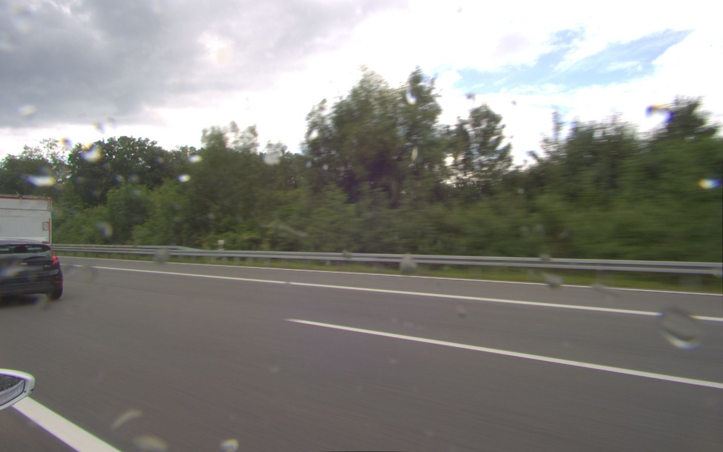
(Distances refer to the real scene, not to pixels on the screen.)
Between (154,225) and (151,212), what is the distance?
3.26ft

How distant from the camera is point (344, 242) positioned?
19.2 meters

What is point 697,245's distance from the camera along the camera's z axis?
12.4 meters

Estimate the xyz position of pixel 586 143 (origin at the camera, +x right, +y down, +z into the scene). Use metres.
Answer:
(14.56, -5.59, 23.98)

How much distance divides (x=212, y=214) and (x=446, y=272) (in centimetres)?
1739

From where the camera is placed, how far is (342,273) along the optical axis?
48.3ft

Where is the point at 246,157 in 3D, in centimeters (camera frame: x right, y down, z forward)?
(-821, -519, 2632)

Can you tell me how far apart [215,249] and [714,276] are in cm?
2393

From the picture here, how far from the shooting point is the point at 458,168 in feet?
103

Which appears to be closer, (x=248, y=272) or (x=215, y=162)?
(x=248, y=272)

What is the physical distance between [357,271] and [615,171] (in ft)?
59.4

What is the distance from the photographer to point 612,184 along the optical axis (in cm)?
2414

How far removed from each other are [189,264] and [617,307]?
18079 mm

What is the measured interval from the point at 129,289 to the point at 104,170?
86252mm

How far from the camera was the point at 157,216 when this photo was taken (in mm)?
30098

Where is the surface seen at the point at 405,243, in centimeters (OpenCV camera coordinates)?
(195, 46, 1670)

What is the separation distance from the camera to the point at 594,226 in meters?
14.0

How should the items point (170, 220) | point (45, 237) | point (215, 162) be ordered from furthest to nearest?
point (170, 220)
point (215, 162)
point (45, 237)

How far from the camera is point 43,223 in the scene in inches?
743

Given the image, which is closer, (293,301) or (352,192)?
(293,301)

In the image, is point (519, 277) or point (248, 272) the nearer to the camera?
point (519, 277)

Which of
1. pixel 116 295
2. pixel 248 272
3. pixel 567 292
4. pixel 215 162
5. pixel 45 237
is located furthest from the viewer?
pixel 215 162

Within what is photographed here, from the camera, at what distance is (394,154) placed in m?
26.8
